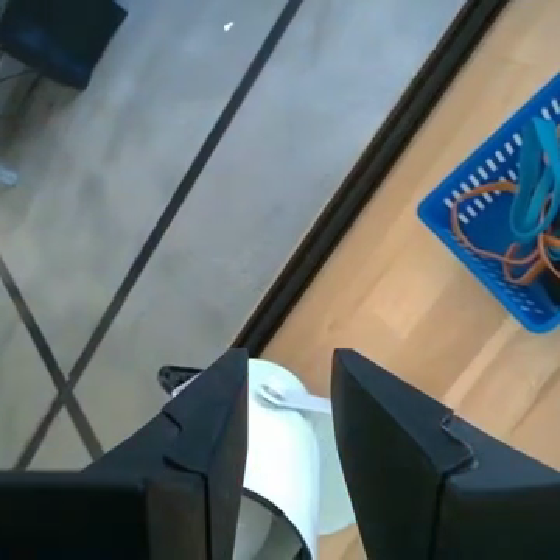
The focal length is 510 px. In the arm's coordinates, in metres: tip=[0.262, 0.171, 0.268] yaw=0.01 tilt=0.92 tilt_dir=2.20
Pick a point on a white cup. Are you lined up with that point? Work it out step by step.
White cup: at (282, 465)
Where the gripper would land, going straight down: (524, 434)
Gap right in the image ≈ -0.096 m
Gap up in the image ≈ -0.018 m
Image right, in the arm's axes = (cos(yaw), sin(yaw)) = (cos(0.01), sin(0.01)) = (1.000, 0.010)
Image up, in the arm's axes = (-sin(yaw), cos(yaw)) = (-0.010, 1.000)
Move = gap right × image right + gap up × image up = -0.096 × (1.000, 0.010) + (-0.018) × (-0.010, 1.000) = (-0.096, -0.019) m
Goal = tip + move = (0.262, 0.171) + (-0.096, -0.019) = (0.166, 0.152) m
Length of the move = √((-0.096)² + (-0.019)²) = 0.098 m
Lined up (within 0.02 m)? 0.098 ≥ 0.02, so no
